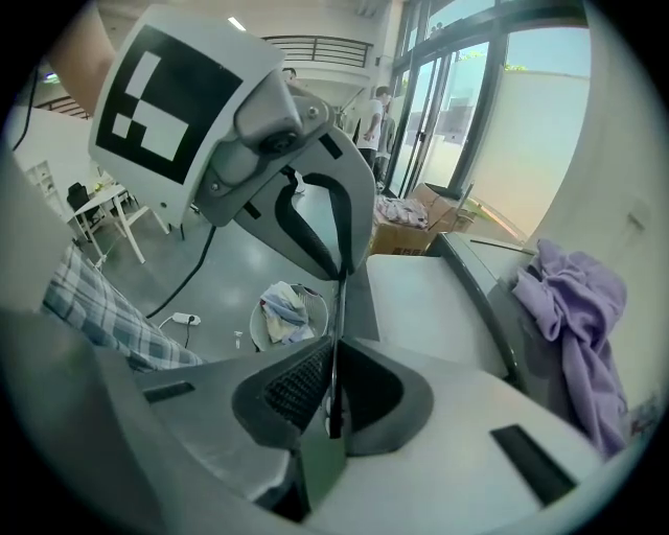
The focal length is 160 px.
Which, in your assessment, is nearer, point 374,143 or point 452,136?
point 452,136

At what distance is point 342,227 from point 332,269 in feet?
0.128

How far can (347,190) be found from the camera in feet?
0.323

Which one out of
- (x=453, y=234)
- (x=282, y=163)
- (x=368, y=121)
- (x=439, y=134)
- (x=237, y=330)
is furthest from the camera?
(x=368, y=121)

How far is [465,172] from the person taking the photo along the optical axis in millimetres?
1110

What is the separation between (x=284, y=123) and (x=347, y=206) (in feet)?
0.225

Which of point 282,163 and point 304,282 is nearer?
point 282,163

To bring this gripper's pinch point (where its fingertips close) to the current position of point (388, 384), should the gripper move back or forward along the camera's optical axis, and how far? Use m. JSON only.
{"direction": "back", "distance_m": 0.051}

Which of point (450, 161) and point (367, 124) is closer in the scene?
point (450, 161)

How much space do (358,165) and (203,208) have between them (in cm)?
10.7

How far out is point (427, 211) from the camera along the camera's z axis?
3.508ft

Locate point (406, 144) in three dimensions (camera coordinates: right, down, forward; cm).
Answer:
(111.6, -190.1, 210.3)

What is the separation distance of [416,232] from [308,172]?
42.83 inches

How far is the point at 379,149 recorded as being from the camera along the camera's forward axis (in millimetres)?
2440

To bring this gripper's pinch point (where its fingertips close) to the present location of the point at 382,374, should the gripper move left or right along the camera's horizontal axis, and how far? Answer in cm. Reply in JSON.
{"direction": "right", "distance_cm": 2.7}

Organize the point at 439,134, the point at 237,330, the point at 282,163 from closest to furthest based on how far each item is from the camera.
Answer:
the point at 282,163 < the point at 237,330 < the point at 439,134

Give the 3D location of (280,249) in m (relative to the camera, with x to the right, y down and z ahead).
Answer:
(-0.045, -0.010, 0.121)

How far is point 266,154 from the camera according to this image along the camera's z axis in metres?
0.063

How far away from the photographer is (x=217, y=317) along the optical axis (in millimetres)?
844

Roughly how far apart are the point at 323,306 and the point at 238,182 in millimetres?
705

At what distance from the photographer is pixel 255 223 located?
10.5cm

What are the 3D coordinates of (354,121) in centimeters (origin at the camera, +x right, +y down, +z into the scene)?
(38.2, -308.9, 279.9)

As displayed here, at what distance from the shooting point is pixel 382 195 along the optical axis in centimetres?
284.6

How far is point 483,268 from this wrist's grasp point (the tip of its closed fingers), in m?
0.203

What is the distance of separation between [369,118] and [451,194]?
1.642m

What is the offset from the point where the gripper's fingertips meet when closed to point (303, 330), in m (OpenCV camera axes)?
(-0.185, 0.341, 0.734)

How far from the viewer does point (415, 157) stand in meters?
1.840
